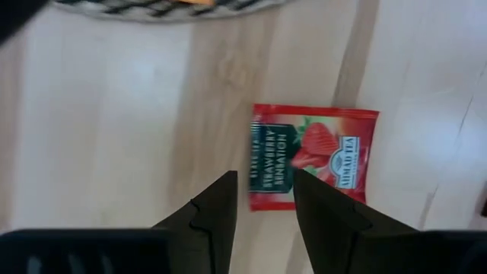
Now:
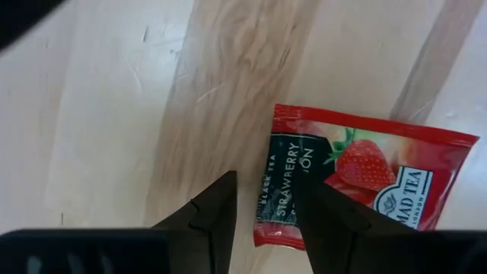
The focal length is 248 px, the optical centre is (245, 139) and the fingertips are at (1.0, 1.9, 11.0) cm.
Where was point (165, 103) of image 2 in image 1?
[174, 118]
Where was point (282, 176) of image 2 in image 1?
[264, 156]
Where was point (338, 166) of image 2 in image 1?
[303, 143]
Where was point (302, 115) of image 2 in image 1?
[273, 111]
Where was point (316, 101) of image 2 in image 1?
[280, 99]
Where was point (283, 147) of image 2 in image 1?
[262, 134]
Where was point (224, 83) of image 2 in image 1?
[215, 98]
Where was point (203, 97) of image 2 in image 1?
[201, 111]
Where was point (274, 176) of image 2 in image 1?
[260, 157]
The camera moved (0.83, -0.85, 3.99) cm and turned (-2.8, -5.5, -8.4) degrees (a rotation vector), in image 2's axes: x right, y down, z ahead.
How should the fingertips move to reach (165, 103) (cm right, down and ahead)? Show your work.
In image 1: (174, 118)
Lens distortion: small
With the camera's turn undone = (174, 118) rotated by (2.8, 5.5, 8.4) degrees = (203, 98)
Shift in x = 203 - 165 = 38 px
Pixels from centre = 203 - 245 = -42 px
Depth = (focal length * move right - pixels from centre * move ahead) / shift = (248 * 0.83 - (-42) * 3.99) / 38 = (205.84 - (-167.58)) / 38 = 373.42 / 38 = 9.8 cm
Right of the camera = (x - centre x) * depth / focal length = (165 - 245) * 9.8 / 248 = -3.2 cm
Down from the camera = (y - centre y) * depth / focal length = (103 - 139) * 9.8 / 248 = -1.4 cm
Offset = (right, down, depth) - fingertips = (-3.2, -1.4, 9.8) - (1.0, 1.9, 11.0) = (-4.2, -3.3, -1.2) cm
Between the fingers? no
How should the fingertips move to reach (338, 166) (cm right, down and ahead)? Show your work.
In image 1: (303, 143)
Lens distortion: small
With the camera's turn undone = (303, 143) rotated by (2.8, 5.5, 8.4) degrees = (328, 141)
Shift in y = 141 - 166 = -25 px
Pixels from centre = 141 - 139 = 2 px
Depth = (focal length * move down - pixels from centre * move ahead) / shift = (248 * (-0.85) - 2 * 3.99) / (-25) = (-210.8 - 7.98) / (-25) = -218.78 / (-25) = 8.8 cm
Right of the camera = (x - centre x) * depth / focal length = (338 - 245) * 8.8 / 248 = 3.3 cm
Down from the camera = (y - centre y) * depth / focal length = (166 - 139) * 8.8 / 248 = 1.0 cm
Offset = (right, down, depth) - fingertips = (3.3, 1.0, 8.8) - (1.0, 1.9, 11.0) = (2.3, -0.9, -2.2) cm
Between the fingers? maybe
